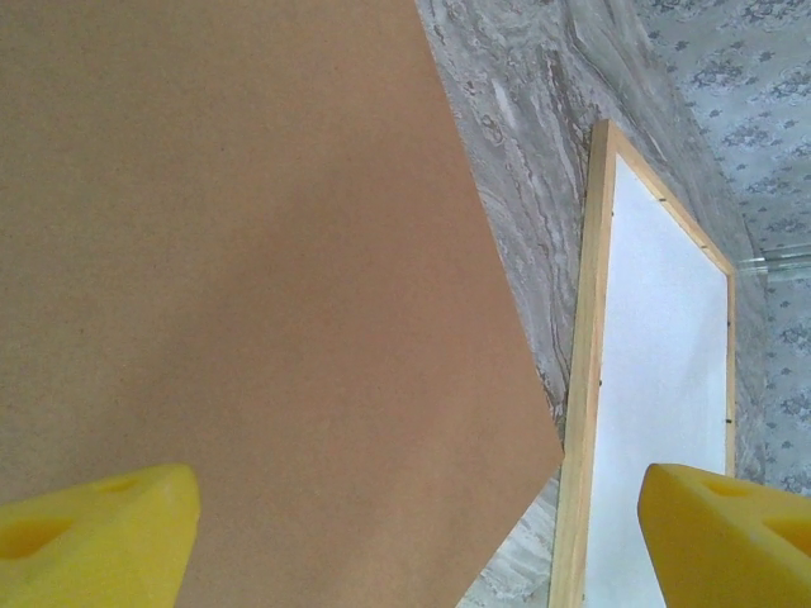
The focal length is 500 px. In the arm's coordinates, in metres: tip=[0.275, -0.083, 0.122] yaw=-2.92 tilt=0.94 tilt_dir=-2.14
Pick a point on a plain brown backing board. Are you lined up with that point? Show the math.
Plain brown backing board: at (255, 284)
Where the gripper would land if lowered vertically: (199, 444)
Gap right in the image: about 0.016 m
Gap up in the image: about 0.058 m
Image right, in the arm's axes = (cos(yaw), sin(yaw)) = (cos(-2.92), sin(-2.92)) = (-0.976, -0.220)
Image up, in the arm's axes = (-sin(yaw), cos(yaw)) = (0.220, -0.976)
Move = gap right * image right + gap up * image up = 0.016 * (-0.976, -0.220) + 0.058 * (0.220, -0.976) = (-0.003, -0.060) m
Target = tip + move = (0.275, -0.083) + (-0.003, -0.060) = (0.272, -0.143) m
Distance to move = sqrt((-0.003)^2 + (-0.060)^2) = 0.060 m
Lined up (within 0.02 m)? 0.060 >= 0.02, so no
